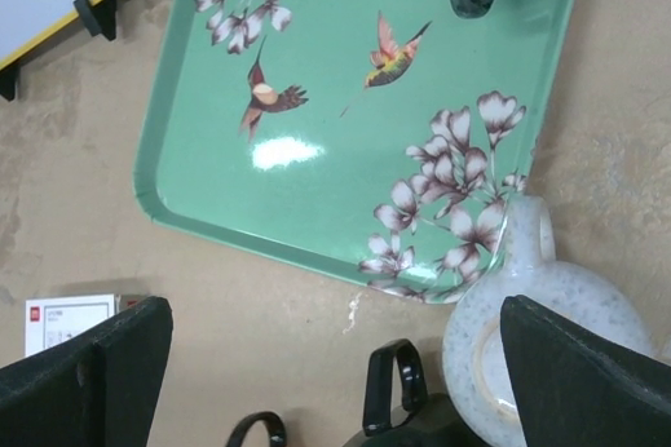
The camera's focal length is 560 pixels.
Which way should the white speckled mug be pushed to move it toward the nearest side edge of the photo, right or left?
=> right
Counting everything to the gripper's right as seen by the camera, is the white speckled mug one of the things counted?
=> yes
